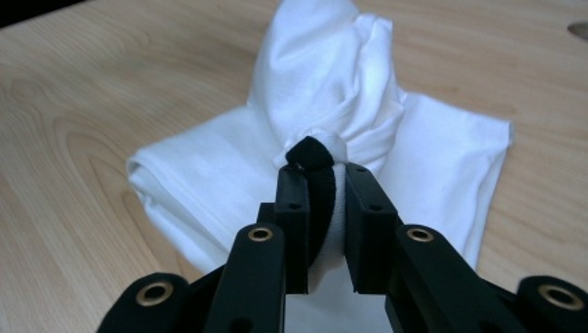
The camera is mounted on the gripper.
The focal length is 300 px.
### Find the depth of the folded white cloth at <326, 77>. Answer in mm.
154 mm

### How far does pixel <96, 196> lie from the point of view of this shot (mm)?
185 mm

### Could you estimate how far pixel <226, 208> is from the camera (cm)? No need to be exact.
14 cm

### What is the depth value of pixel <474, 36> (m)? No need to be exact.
0.29 m

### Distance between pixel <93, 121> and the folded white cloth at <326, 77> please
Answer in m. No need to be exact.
0.19 m

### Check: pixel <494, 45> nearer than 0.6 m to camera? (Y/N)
Y

